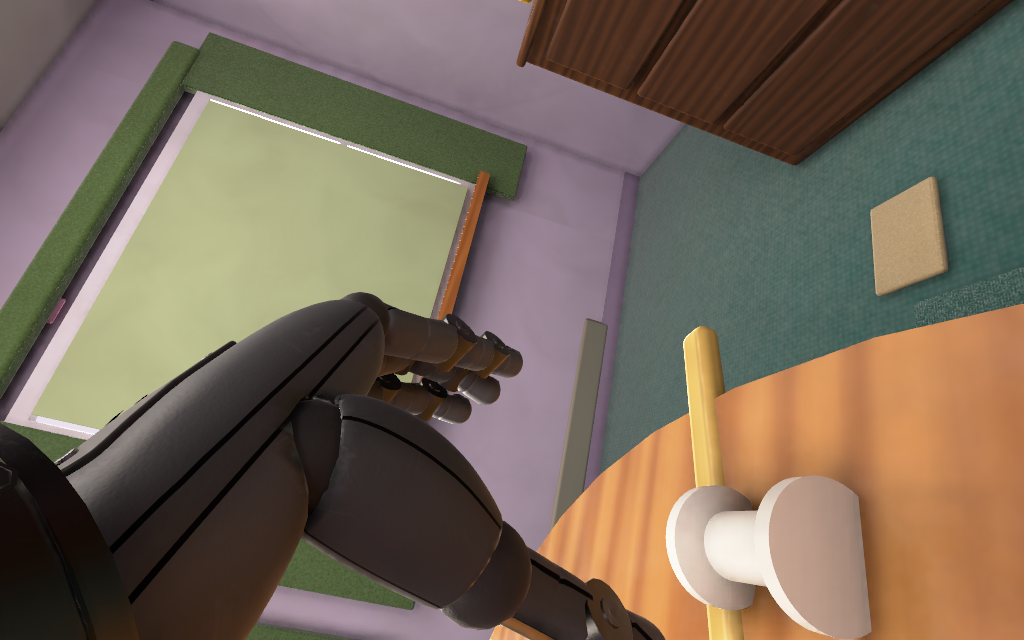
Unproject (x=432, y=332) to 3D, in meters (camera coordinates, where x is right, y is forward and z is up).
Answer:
(-0.022, 0.138, -0.004)

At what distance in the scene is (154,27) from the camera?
7.407ft

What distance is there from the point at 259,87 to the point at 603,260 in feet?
5.865

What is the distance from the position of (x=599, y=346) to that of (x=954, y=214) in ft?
4.869

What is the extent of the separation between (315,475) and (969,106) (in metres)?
1.365

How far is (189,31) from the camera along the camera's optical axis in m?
2.296

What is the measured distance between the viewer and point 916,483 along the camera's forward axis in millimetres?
141

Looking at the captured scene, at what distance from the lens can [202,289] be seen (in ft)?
6.190

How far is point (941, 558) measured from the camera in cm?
12.9

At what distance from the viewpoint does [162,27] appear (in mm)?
2268

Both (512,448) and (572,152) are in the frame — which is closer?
(512,448)

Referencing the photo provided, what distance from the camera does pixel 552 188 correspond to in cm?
254.2

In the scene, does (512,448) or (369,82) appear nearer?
(512,448)

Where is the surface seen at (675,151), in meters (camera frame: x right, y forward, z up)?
(0.774, 2.329, 0.797)

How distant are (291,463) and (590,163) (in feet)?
9.071

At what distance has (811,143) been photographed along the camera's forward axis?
133.7cm

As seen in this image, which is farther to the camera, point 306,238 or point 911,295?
point 306,238

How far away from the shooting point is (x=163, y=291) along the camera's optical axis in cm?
185.0

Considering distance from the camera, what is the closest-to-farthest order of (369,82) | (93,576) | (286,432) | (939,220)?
(93,576)
(286,432)
(939,220)
(369,82)

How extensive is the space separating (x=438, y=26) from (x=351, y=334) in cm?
238.4

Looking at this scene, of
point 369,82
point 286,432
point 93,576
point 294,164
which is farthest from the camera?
point 369,82

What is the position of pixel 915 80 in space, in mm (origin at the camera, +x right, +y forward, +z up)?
(911, 1111, 541)

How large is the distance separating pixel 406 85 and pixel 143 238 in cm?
135.4
